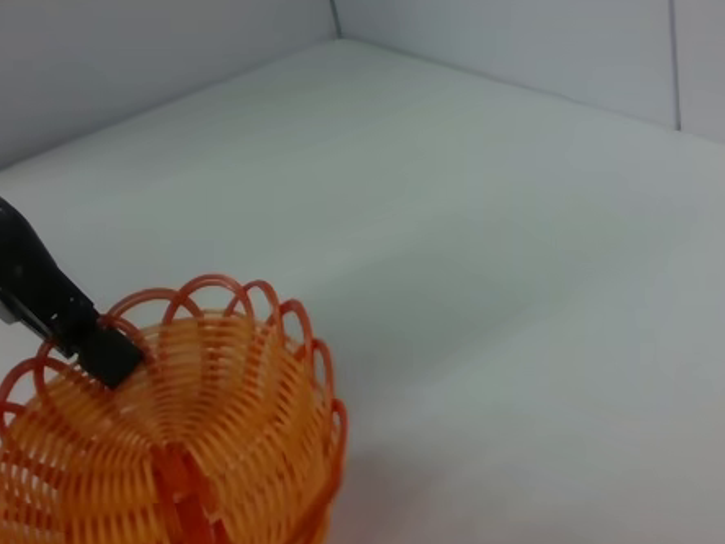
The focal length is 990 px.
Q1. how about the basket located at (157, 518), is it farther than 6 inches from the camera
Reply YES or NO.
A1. YES

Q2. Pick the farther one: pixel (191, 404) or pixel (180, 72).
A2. pixel (180, 72)

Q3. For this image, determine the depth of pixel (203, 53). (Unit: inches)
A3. 32.4

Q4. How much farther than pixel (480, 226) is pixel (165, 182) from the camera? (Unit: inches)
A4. 6.2

